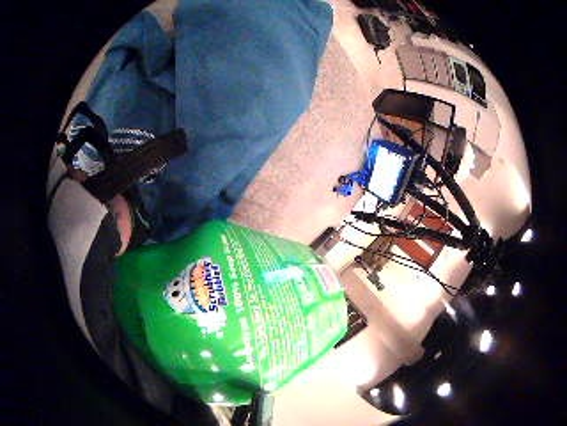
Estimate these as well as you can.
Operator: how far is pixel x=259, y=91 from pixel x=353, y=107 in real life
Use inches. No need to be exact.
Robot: 8 in
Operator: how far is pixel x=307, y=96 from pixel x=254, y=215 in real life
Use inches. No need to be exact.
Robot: 7 in
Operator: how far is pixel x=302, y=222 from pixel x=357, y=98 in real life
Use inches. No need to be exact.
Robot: 11 in
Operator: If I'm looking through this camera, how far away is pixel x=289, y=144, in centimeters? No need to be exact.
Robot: 18 cm
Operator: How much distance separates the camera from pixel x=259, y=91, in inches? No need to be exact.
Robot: 3 in
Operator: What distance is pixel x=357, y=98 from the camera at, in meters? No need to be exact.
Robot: 0.18 m
